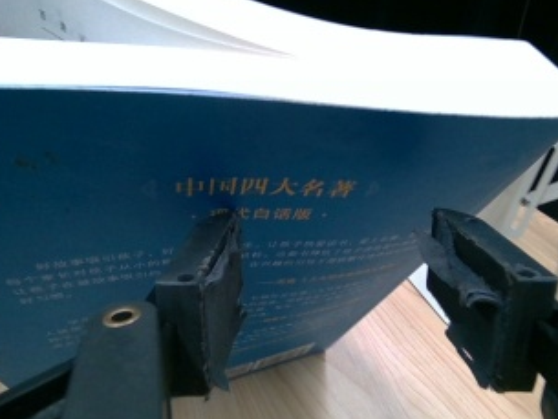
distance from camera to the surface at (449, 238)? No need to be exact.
It's 9 cm away.
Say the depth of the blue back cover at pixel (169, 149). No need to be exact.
Close to 9 cm.
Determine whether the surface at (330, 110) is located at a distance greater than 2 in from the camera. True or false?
true
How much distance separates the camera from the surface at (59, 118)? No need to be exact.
Its depth is about 8 cm.
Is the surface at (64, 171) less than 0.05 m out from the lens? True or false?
false
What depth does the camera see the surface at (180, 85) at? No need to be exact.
Roughly 8 cm.
